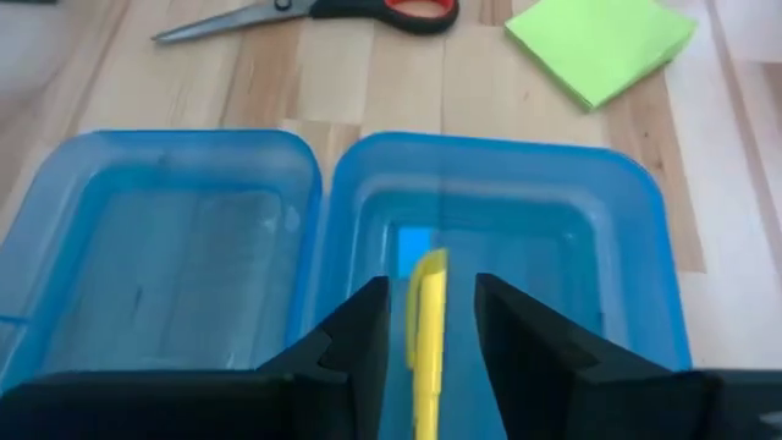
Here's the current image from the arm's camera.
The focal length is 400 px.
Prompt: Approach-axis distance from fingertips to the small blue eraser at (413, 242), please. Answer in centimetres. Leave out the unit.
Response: 8.4

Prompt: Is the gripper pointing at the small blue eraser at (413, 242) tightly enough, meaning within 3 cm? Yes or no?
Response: yes

